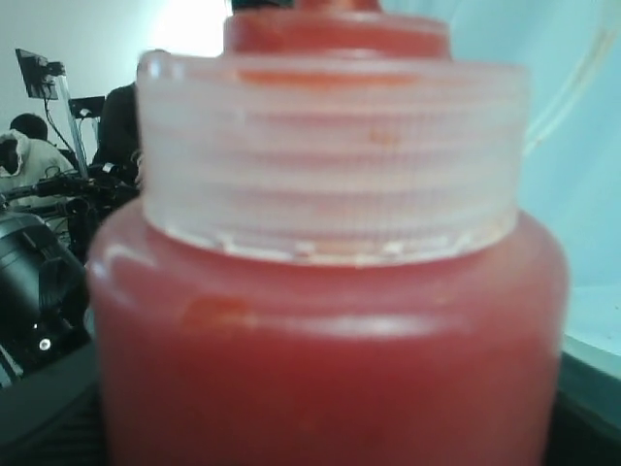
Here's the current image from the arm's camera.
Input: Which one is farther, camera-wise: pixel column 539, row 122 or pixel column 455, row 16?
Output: pixel column 455, row 16
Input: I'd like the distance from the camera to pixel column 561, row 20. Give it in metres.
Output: 0.665 m
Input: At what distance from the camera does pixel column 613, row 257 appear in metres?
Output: 0.617 m
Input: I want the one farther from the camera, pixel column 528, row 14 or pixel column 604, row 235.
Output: pixel column 528, row 14
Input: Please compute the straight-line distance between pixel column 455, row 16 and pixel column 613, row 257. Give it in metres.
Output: 0.573 m
